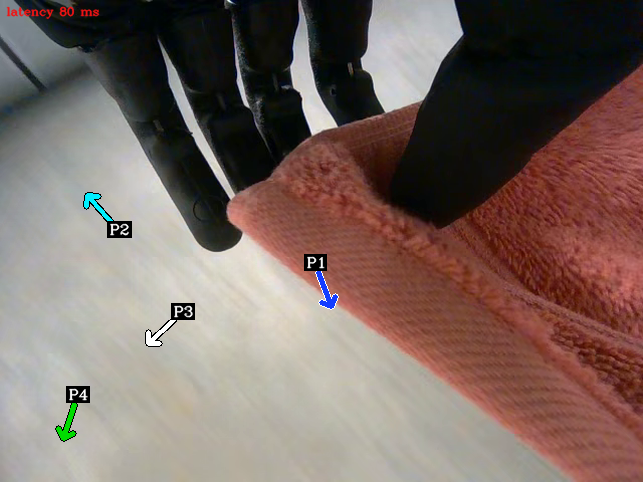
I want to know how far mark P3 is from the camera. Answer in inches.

24.2 inches.

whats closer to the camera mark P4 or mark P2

Mark P4.

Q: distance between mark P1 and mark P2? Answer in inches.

24.1 inches.

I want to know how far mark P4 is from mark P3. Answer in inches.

6.5 inches.

